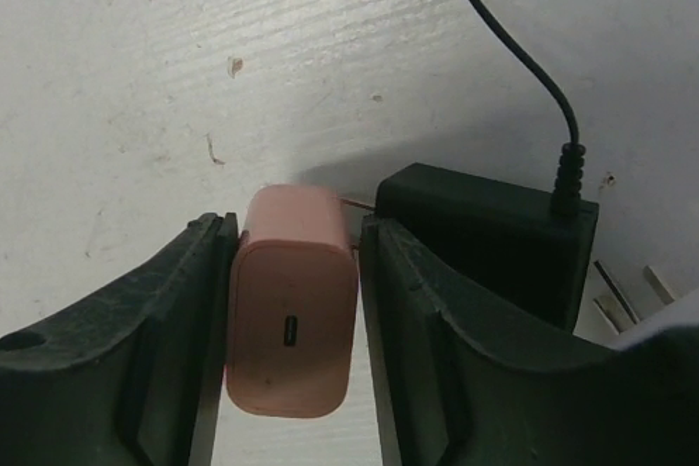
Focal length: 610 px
To grab the black adapter near 485,230 from the side while staying clear of the pink plug near 291,300, approach from its left or right side, camera's view?
[a] right
[b] left
=> [a]
If sunlight bounced off a mirror at the pink plug near 291,300 and landed on the black adapter near 485,230, which way in the frame would the reflected light travel, right or left?
[a] left
[b] right
=> [b]
